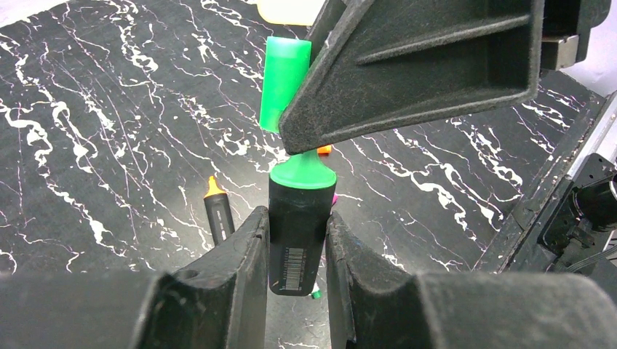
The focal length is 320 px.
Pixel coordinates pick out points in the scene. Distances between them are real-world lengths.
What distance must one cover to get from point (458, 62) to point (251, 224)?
0.297 ft

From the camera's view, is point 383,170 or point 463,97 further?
point 383,170

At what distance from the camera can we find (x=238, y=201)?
0.387 m

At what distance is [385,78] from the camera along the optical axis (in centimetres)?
9.9

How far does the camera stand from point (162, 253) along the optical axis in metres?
0.351

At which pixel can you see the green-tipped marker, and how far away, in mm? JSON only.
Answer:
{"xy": [300, 243], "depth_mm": 139}

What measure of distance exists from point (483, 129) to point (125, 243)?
51.9 cm

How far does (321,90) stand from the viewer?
0.098 meters

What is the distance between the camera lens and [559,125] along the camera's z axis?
1.662ft

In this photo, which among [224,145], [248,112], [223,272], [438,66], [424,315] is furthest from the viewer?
[248,112]

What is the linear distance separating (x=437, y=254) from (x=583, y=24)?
0.341 meters

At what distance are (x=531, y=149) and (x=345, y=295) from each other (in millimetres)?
539

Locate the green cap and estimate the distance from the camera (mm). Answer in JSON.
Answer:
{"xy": [284, 81], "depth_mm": 105}

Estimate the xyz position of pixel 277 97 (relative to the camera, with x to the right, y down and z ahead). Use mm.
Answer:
(-9, -27, 107)

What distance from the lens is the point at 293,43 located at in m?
0.102

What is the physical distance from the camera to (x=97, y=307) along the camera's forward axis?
32 millimetres

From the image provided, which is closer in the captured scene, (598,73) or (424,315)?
(424,315)

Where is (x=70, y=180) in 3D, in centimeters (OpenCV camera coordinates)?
(-27.7, 0.4, 37.2)

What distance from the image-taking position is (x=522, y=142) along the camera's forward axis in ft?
1.578
